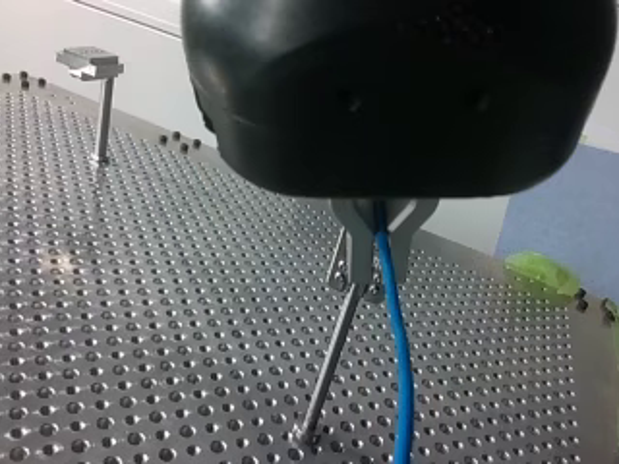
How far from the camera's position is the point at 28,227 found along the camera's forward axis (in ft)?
1.595

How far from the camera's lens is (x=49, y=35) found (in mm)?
1347

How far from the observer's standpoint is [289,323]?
1.493 ft

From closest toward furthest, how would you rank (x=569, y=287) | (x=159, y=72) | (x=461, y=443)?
(x=461, y=443) < (x=569, y=287) < (x=159, y=72)

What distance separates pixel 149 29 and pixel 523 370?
106.7 cm

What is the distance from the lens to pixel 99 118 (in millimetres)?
623

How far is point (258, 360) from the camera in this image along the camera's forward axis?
15.96 inches

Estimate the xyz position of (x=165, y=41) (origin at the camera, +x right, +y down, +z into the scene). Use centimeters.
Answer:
(-29.8, -39.4, 124.7)

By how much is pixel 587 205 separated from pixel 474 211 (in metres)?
0.249

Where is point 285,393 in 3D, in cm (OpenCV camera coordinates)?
(-1.6, 10.6, 38.2)

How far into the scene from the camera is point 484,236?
1.130 metres

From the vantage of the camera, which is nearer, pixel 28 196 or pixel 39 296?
pixel 39 296

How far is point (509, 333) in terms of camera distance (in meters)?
0.530

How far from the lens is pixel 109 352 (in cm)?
37.7

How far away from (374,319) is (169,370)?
7.23 inches

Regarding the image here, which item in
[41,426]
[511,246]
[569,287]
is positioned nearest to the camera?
[41,426]

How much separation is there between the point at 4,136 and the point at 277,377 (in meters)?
0.429

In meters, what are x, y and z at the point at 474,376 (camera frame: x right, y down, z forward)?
(0.130, 0.113, 0.454)

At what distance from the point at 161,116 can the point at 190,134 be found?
0.253ft

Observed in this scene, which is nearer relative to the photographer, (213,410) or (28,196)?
(213,410)

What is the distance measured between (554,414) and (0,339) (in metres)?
0.385

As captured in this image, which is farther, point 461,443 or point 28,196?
point 28,196

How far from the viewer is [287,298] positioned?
1.606ft
